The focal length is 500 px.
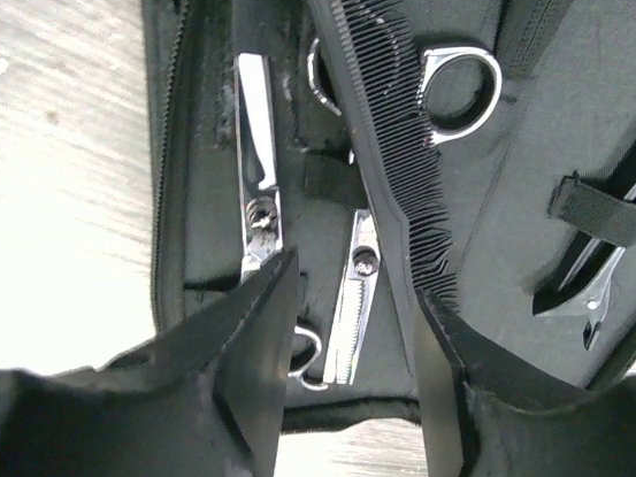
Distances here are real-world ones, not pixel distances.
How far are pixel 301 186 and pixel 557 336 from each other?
5.05 inches

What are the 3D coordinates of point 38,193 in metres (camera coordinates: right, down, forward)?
(-0.078, -0.013, 0.147)

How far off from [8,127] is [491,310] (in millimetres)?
174

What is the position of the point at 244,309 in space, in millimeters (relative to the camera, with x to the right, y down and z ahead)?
(-15, 15, 106)

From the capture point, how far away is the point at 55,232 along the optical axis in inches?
6.14

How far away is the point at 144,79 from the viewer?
0.132 meters

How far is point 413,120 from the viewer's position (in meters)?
0.139

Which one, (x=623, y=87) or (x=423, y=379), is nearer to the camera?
(x=423, y=379)

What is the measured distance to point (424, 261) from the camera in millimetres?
173

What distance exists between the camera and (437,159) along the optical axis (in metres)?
0.153

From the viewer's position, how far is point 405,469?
11.74 inches

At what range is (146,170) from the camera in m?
0.148

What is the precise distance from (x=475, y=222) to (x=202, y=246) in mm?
92

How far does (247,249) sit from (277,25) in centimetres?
6.7

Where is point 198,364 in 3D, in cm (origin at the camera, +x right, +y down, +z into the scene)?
(-1.8, 1.9, 7.8)

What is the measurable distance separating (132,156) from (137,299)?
0.056m

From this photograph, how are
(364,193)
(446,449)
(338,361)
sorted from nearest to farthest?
1. (446,449)
2. (364,193)
3. (338,361)

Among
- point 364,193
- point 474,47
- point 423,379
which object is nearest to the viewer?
point 423,379

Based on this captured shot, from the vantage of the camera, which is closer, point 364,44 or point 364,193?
point 364,44

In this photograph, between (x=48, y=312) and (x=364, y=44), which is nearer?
(x=364, y=44)

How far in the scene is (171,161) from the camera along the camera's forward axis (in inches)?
5.46

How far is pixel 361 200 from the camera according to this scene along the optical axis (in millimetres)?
154
